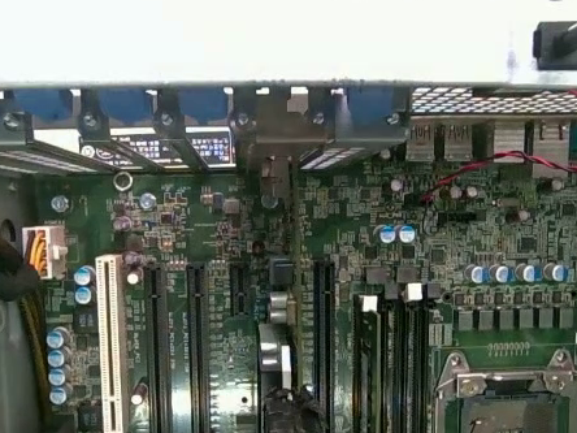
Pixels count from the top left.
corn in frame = NO
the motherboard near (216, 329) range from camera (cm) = 24.6
